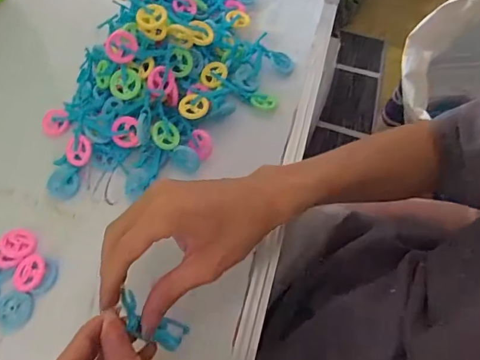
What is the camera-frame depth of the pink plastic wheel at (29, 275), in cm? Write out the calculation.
Opposite edges: (29, 255), (29, 292)
Real size parallel to the image plane ≈ 3.2 cm
Apparent size = 292 − 255 = 37 px
Focal length ≈ 400 px
Depth = focal length × real size / apparent size = 400 × 3.2 / 37 = 34.6 cm
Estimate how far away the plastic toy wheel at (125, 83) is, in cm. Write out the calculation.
Opposite edges: (124, 67), (124, 100)
Real size parallel to the image plane ≈ 3.3 cm
Apparent size = 100 − 67 = 33 px
Depth = focal length × real size / apparent size = 400 × 3.3 / 33 = 40.0 cm
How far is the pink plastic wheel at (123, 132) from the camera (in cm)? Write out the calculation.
Opposite edges: (125, 116), (125, 148)
Real size parallel to the image plane ≈ 3.2 cm
Apparent size = 148 − 116 = 32 px
Depth = focal length × real size / apparent size = 400 × 3.2 / 32 = 40.0 cm
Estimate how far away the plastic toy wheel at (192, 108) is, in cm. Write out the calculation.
Opposite edges: (178, 106), (210, 106)
Real size parallel to the image plane ≈ 3.3 cm
Apparent size = 210 − 178 = 32 px
Depth = focal length × real size / apparent size = 400 × 3.3 / 32 = 41.2 cm
